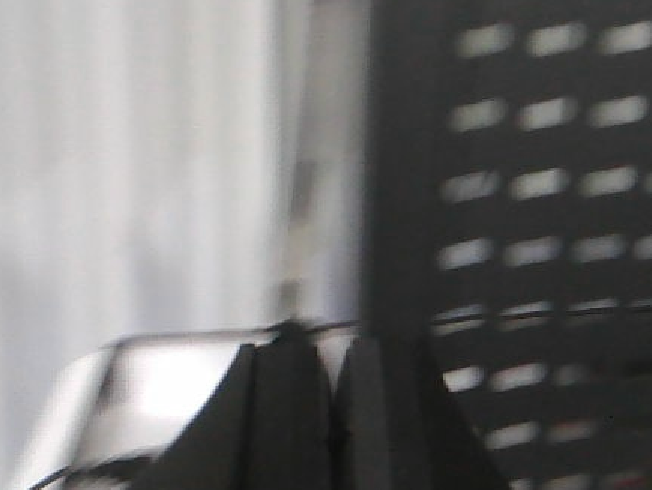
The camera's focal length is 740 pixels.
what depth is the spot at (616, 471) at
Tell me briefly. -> The spot at (616, 471) appears at a camera distance of 0.208 m.
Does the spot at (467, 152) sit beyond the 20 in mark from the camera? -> no
